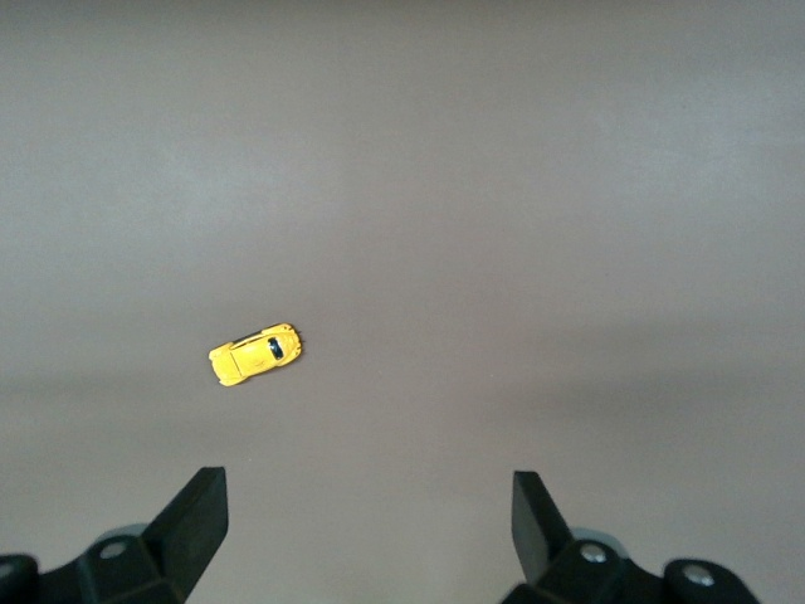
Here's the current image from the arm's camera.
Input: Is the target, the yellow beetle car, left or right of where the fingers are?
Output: left
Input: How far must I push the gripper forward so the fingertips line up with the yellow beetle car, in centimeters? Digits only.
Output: 37.8
